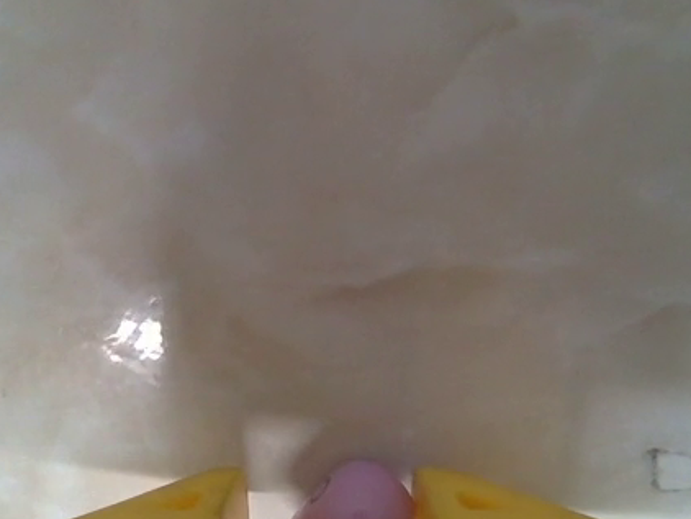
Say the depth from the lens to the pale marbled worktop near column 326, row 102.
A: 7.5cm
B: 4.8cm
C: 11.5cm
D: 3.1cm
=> A
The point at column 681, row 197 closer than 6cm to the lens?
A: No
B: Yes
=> A
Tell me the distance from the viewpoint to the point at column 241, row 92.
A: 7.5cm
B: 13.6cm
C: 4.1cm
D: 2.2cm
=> A
